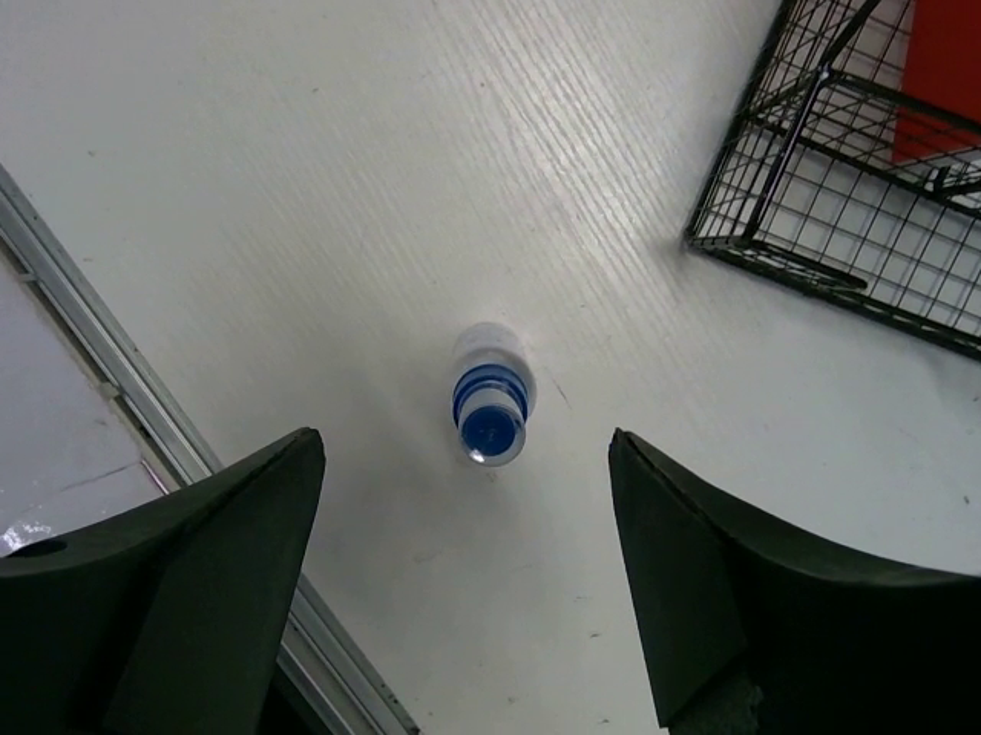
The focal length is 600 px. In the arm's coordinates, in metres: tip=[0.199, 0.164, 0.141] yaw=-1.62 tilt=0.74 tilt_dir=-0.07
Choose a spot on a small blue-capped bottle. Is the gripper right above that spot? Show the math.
Small blue-capped bottle: at (491, 414)
Where the gripper would land: (466, 438)
Offset right in the picture ~ 0.006 m
Offset up in the picture ~ 0.007 m
Picture right, in the arm's axes = (cos(yaw), sin(yaw)) = (cos(-1.62), sin(-1.62)) = (-0.049, -0.999)
Picture up, in the arm's axes = (-sin(yaw), cos(yaw)) = (0.999, -0.049)
Move = offset right * picture right + offset up * picture up = 0.006 * (-0.049, -0.999) + 0.007 * (0.999, -0.049) = (0.007, -0.006) m
New position = tip + move = (0.199, 0.164) + (0.007, -0.006) = (0.206, 0.158) m
Distance to move = sqrt(0.007**2 + (-0.006)**2) = 0.009 m
Lined up (within 0.02 m)? 0.009 < 0.02, so yes
